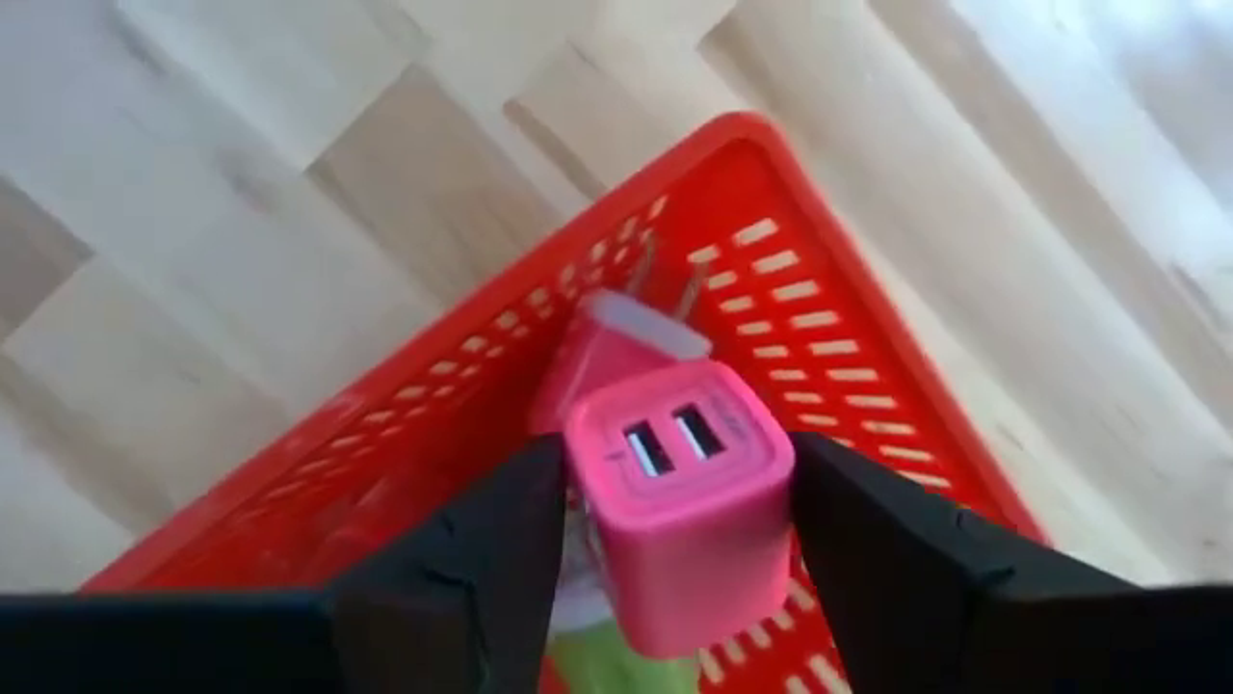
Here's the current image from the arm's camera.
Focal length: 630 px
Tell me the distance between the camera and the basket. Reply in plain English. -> By my estimate, the basket is 147 mm from the camera.
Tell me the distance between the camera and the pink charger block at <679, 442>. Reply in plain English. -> By my estimate, the pink charger block at <679, 442> is 100 mm from the camera.
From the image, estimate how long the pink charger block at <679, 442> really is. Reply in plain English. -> The span of the pink charger block at <679, 442> along its longest direction is 45 mm.
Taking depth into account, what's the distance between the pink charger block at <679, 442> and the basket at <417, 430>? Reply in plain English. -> Going straight from the pink charger block at <679, 442> to the basket at <417, 430> covers 75 mm.
